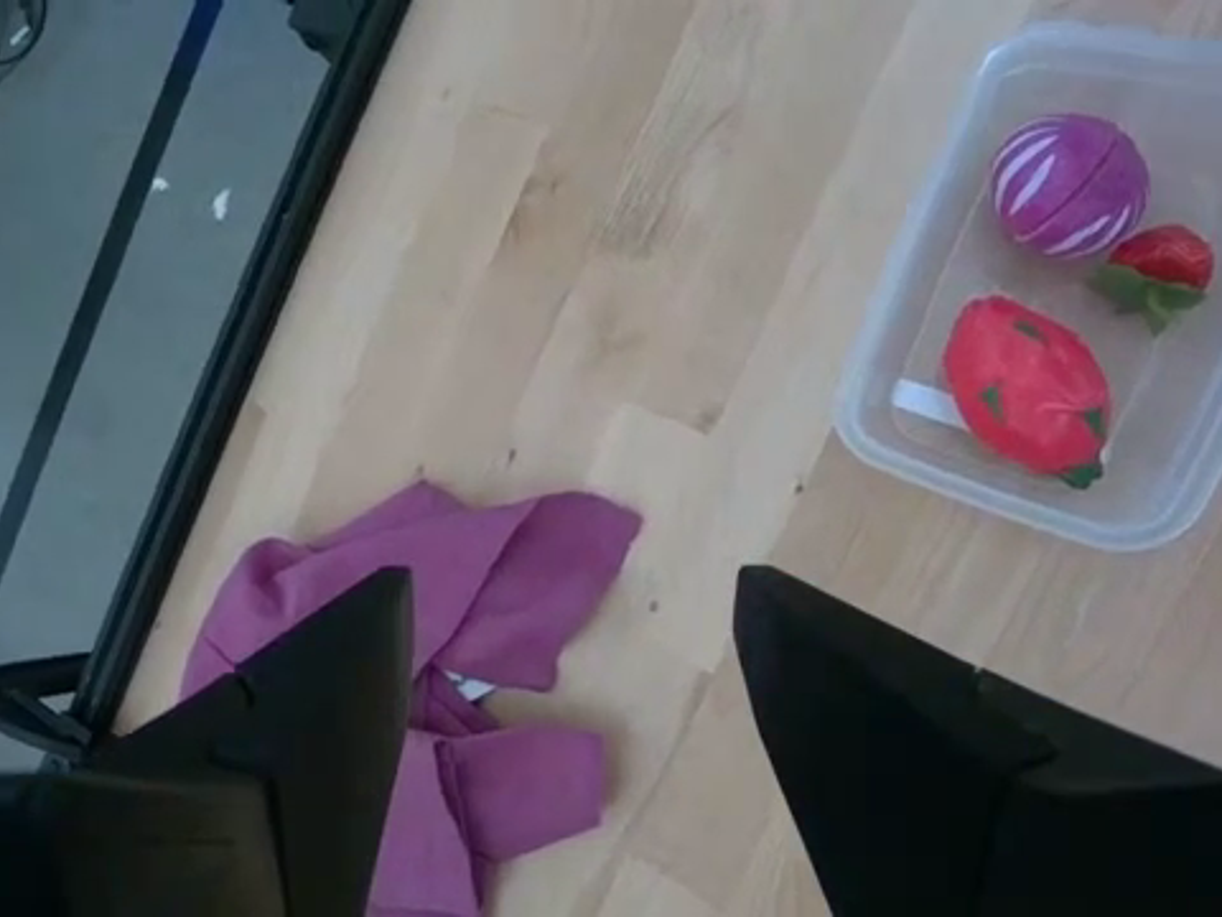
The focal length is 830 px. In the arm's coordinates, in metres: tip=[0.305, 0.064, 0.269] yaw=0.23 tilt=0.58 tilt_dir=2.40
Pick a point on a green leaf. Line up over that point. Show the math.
Green leaf: at (1154, 296)
Where the gripper would land: (747, 578)
Error right in the picture ≈ 0.151 m
Error up in the picture ≈ 0.102 m
Picture right, in the arm's axes = (cos(yaw), sin(yaw)) = (cos(0.23), sin(0.23)) = (0.974, 0.228)
Picture up, in the arm's axes = (-sin(yaw), cos(yaw)) = (-0.228, 0.974)
Move = error right · picture right + error up · picture up = 0.151 · (0.974, 0.228) + 0.102 · (-0.228, 0.974) = (0.124, 0.134) m
Target = tip + move = (0.305, 0.064) + (0.124, 0.134) = (0.429, 0.198) m
Distance to move = √(0.124² + 0.134²) = 0.183 m
Already lined up (within 0.02 m)? 0.183 ≥ 0.02, so no
